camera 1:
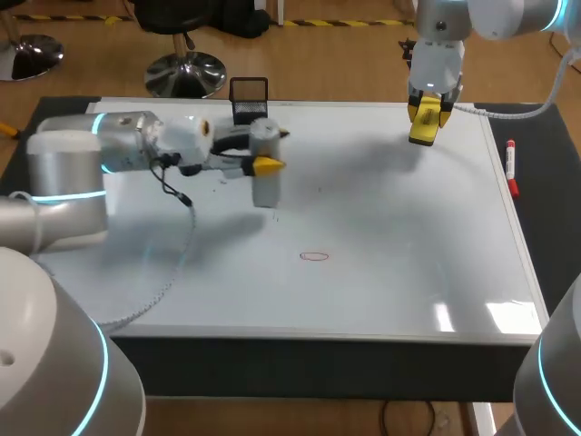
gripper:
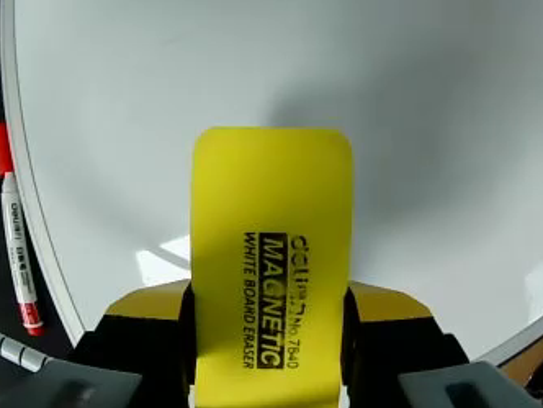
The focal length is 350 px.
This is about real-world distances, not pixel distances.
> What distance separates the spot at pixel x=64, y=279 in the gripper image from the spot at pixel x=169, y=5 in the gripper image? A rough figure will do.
Approximately 7in
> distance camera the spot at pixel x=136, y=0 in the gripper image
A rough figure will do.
Approximately 7in
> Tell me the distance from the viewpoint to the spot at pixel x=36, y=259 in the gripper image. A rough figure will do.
Approximately 8in
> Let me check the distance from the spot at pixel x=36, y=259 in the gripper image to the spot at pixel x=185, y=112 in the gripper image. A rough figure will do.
Approximately 6in
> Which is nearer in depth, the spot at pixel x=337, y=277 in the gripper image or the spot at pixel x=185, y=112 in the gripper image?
The spot at pixel x=337, y=277 in the gripper image
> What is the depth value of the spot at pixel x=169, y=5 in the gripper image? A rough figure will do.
Approximately 7in
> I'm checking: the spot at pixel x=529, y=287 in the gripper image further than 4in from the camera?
Yes
